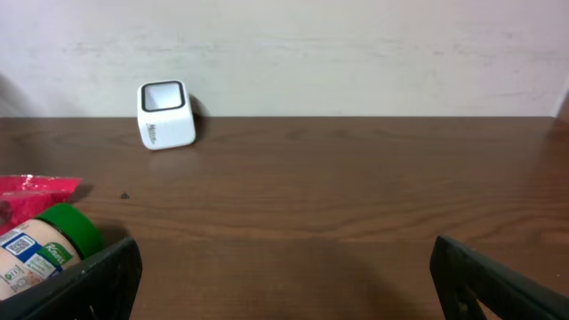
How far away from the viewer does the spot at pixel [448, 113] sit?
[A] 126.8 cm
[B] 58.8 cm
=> B
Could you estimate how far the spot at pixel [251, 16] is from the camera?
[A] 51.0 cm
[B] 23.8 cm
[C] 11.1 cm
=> A
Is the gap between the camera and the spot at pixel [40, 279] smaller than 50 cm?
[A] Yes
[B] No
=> A
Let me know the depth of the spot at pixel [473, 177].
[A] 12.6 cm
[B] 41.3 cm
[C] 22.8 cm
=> B
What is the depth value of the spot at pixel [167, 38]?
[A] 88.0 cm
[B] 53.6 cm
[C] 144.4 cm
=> B
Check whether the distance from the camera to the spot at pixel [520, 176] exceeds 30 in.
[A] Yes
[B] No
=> B
